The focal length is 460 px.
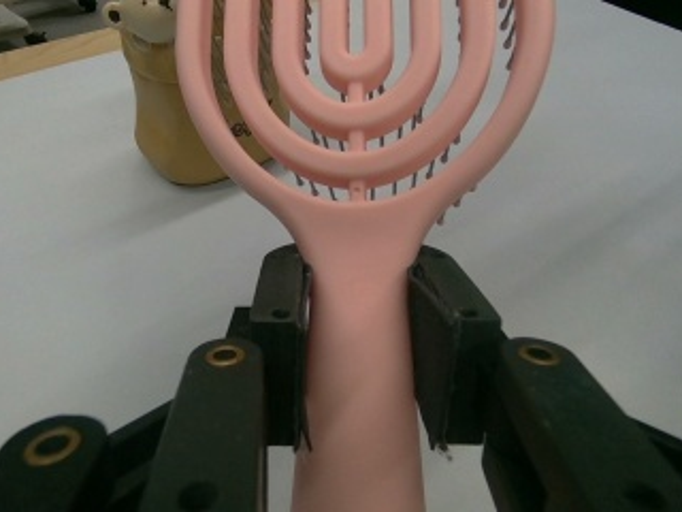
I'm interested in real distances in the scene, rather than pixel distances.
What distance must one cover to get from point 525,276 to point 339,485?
173mm

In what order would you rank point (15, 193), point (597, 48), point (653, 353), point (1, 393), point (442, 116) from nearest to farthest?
1. point (442, 116)
2. point (1, 393)
3. point (653, 353)
4. point (15, 193)
5. point (597, 48)

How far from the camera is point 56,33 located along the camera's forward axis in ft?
5.281

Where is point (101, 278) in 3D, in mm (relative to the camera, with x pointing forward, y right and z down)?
(204, -110, 10)

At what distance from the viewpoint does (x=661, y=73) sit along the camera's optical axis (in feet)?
1.180

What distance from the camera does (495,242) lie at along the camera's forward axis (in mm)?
236

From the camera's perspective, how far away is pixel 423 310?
0.256 feet

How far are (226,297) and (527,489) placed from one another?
16.1cm

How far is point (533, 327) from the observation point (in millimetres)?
205

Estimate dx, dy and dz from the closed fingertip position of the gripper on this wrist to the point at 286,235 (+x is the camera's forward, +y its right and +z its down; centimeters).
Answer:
(11.5, -2.8, -1.8)

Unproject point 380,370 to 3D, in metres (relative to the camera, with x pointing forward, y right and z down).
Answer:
(0.078, 0.006, 0.019)

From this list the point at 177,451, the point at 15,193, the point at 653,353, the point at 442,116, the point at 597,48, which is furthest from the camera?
the point at 597,48

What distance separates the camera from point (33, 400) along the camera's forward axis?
16.5 cm

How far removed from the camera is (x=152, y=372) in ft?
0.581

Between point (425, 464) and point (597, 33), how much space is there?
1.303 feet

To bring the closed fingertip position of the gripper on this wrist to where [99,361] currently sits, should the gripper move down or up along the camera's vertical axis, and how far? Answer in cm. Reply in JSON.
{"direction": "down", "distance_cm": 3.5}

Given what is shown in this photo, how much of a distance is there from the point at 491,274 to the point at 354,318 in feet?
0.517

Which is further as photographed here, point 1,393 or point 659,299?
point 659,299

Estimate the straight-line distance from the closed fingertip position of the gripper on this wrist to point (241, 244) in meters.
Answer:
0.121

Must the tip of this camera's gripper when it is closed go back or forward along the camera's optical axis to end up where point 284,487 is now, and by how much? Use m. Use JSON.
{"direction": "forward", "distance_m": 0.044}

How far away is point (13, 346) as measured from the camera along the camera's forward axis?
0.179 m

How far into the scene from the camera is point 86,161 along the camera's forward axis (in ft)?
0.845

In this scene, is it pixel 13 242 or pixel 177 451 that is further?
pixel 13 242

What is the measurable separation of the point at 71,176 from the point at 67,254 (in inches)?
2.40

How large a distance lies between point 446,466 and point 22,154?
27.8 cm

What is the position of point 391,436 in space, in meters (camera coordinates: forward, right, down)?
(0.077, 0.008, 0.030)

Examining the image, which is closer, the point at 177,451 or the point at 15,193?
the point at 177,451
